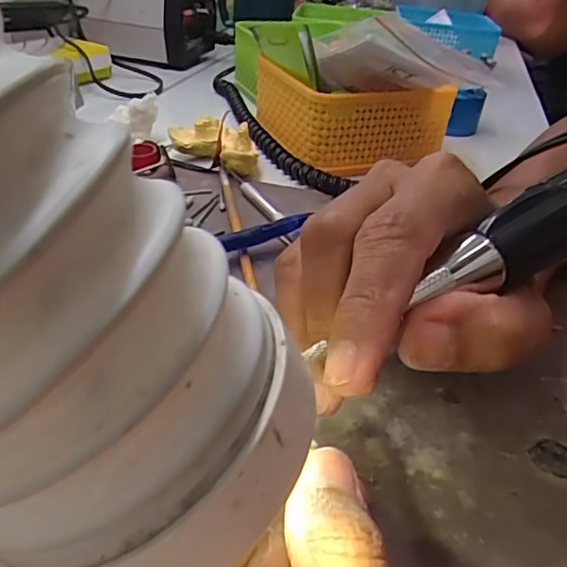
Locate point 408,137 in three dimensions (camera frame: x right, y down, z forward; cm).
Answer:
(9.9, -11.6, 42.6)

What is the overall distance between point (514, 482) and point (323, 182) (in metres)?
0.242

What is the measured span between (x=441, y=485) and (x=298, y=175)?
26.3cm

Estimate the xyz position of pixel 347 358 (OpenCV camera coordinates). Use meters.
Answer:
(0.015, 0.018, 0.129)

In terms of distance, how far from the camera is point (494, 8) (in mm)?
1019

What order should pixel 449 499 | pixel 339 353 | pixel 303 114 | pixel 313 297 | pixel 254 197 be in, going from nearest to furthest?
pixel 339 353 < pixel 313 297 < pixel 449 499 < pixel 254 197 < pixel 303 114

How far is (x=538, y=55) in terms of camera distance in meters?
0.992

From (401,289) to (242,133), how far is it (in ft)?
0.985

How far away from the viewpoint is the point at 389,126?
16.30 inches

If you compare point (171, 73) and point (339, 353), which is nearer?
point (339, 353)

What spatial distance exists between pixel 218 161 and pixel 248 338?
1.117 ft

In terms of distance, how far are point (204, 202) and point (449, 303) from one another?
0.248 metres

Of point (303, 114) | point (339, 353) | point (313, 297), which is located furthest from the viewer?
point (303, 114)

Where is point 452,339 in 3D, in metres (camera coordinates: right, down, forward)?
(0.045, 0.015, 0.143)

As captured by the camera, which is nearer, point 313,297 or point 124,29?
point 313,297

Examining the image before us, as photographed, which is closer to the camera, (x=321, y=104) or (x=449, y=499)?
(x=449, y=499)

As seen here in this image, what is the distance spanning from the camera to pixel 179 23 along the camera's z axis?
61.2 cm

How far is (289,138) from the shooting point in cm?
43.3

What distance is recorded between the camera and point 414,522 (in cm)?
18.5

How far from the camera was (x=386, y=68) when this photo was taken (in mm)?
380

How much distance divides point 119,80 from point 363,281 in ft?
1.804

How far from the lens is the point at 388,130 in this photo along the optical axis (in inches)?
16.37

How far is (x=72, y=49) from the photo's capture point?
1.781 feet
